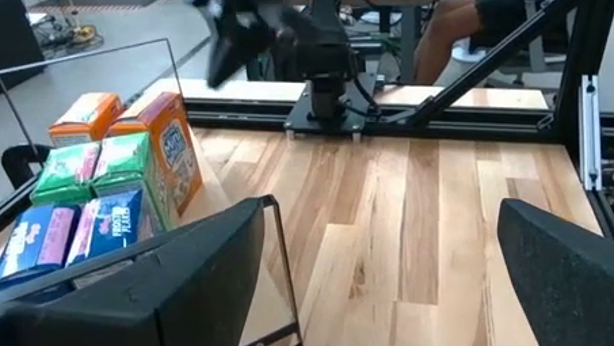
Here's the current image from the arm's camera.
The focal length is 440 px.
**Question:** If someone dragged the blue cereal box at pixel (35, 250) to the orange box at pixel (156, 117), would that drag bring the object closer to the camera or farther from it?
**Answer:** Farther.

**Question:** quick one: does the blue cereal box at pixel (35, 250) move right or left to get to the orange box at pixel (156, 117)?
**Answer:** Right.

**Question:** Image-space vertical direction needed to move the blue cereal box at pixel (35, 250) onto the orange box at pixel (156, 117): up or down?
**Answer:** Up.

